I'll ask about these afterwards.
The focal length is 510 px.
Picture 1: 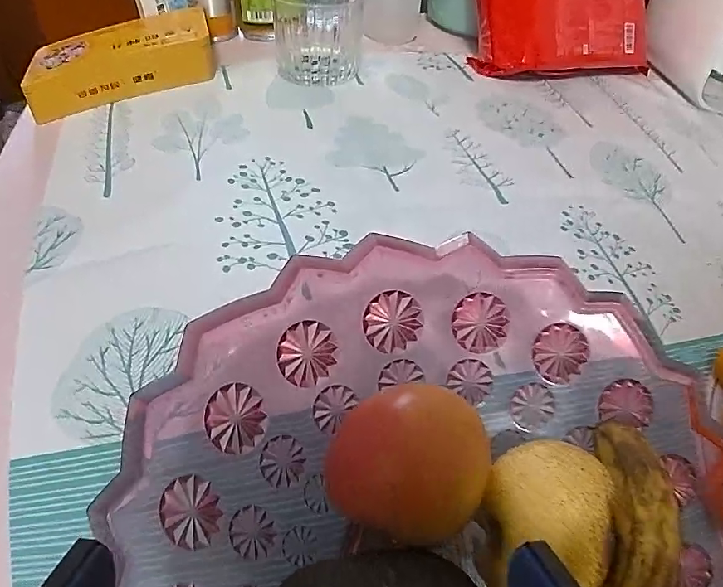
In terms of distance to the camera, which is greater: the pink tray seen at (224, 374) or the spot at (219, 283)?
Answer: spot at (219, 283)
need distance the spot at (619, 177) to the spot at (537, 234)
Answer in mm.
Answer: 145
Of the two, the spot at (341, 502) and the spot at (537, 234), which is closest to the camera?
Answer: spot at (341, 502)
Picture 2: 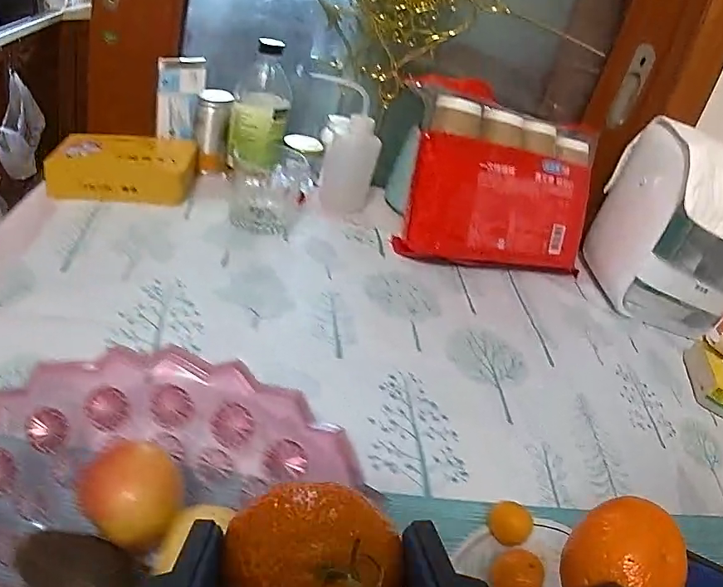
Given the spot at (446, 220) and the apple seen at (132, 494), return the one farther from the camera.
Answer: spot at (446, 220)
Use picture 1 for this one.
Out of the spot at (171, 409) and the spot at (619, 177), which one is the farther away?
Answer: spot at (619, 177)
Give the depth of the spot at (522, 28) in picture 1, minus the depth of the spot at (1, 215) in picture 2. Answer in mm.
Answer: -932
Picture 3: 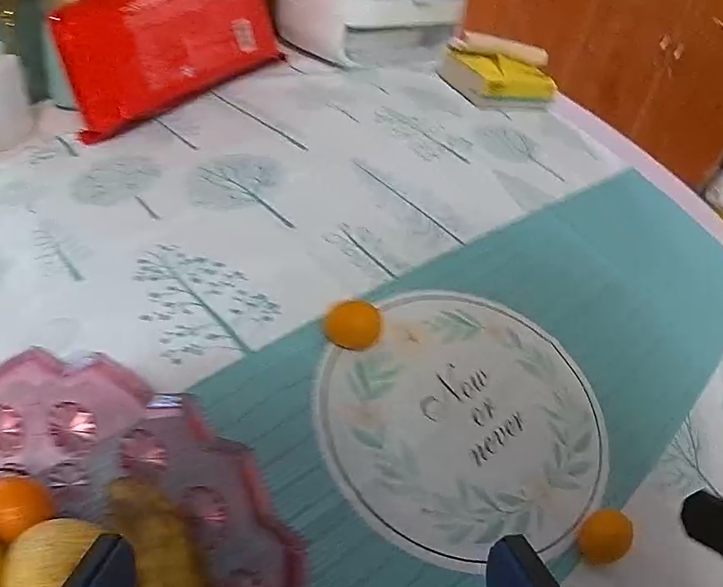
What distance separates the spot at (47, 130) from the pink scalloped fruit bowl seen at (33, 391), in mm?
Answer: 421
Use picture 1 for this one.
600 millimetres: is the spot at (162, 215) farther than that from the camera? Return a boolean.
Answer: False
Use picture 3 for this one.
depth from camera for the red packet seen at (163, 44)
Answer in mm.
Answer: 473
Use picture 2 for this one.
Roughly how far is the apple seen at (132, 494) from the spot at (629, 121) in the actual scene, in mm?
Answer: 835
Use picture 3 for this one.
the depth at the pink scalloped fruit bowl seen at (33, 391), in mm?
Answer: 213
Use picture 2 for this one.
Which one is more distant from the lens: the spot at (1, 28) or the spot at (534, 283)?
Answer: spot at (1, 28)
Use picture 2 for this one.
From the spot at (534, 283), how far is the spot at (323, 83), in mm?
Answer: 407
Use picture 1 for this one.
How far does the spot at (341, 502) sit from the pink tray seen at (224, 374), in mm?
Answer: 70
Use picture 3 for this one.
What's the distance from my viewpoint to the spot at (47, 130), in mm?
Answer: 493
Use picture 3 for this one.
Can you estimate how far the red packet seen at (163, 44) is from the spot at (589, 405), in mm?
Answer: 522
